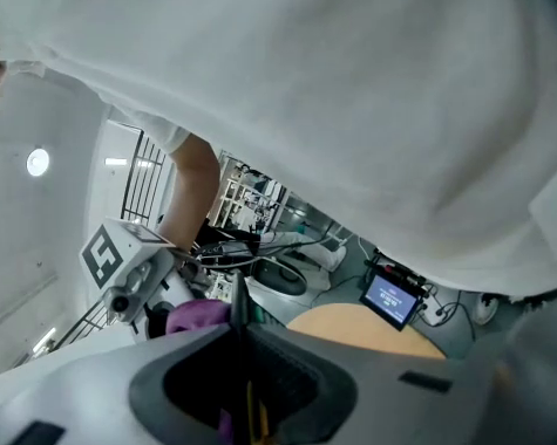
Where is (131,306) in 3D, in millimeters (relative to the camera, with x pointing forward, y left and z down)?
(128, 145, 85)

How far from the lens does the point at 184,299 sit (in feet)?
0.450

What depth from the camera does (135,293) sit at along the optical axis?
0.130m

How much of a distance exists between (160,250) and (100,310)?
5.483 meters

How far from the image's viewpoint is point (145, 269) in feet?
0.451

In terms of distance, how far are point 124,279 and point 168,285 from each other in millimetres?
47

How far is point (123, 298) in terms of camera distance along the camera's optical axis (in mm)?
123

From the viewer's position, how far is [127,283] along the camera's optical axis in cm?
12.9

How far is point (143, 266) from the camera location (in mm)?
137

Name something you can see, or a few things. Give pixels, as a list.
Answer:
- thin dark blade [239,306]

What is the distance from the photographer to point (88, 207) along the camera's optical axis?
3.449 metres

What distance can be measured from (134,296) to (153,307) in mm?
23

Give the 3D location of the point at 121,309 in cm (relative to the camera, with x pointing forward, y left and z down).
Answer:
(12.1, 15.5, 8.8)

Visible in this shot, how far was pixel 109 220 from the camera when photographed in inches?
4.93
